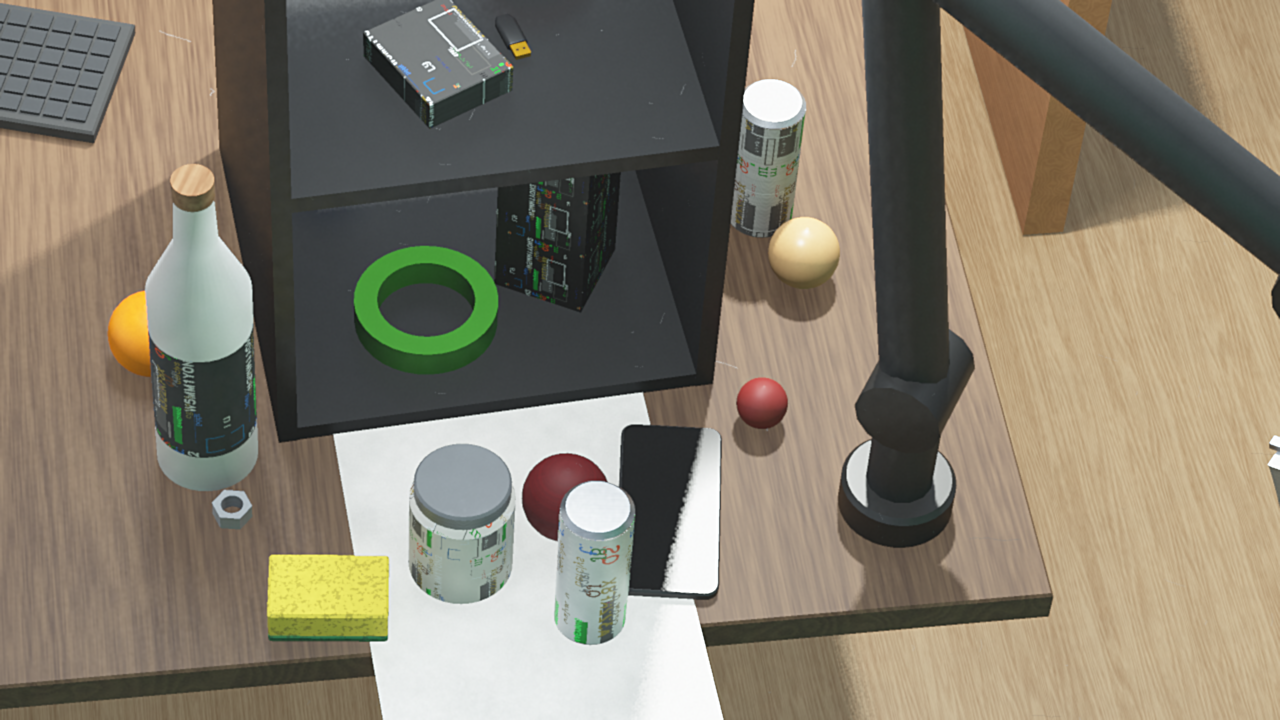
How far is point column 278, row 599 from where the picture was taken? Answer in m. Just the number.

2.65

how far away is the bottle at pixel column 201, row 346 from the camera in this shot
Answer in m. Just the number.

2.62

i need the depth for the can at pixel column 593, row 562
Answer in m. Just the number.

2.60

